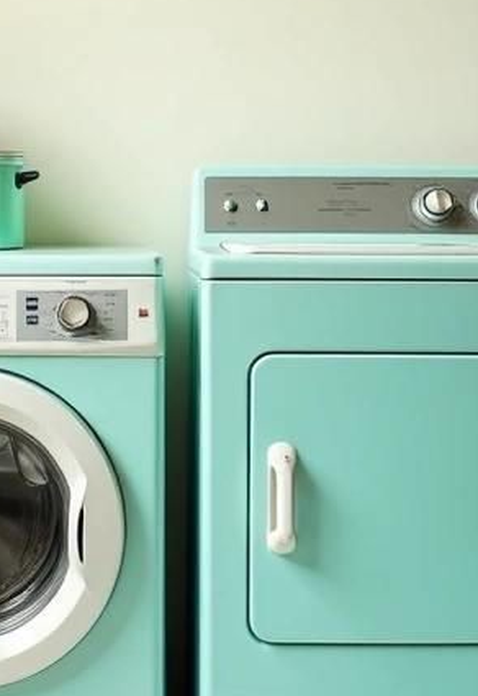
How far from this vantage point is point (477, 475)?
2.28 meters

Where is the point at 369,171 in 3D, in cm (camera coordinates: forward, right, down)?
(258, 23, -31)

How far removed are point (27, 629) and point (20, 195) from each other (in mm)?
677

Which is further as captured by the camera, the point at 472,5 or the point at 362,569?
the point at 472,5

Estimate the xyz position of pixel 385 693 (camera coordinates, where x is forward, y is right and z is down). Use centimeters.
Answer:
(229, 22, 51)

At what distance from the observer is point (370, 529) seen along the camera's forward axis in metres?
2.27

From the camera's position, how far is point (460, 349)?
2261 millimetres

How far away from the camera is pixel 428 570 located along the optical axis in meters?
2.28

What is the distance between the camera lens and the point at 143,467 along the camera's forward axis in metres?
2.26

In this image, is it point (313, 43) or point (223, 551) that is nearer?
point (223, 551)

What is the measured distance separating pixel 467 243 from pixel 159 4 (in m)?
0.70

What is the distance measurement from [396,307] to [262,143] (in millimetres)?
583

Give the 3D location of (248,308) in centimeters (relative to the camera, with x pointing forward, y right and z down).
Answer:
(223, 1, -6)

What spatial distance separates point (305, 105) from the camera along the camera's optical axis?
2697mm

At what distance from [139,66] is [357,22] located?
1.33 feet

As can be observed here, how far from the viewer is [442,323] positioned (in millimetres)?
2252

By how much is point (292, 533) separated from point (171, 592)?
24.1 inches

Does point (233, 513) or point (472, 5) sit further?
point (472, 5)

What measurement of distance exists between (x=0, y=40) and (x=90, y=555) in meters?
0.98

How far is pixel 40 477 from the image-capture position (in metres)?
2.29

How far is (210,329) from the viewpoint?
2.23 m
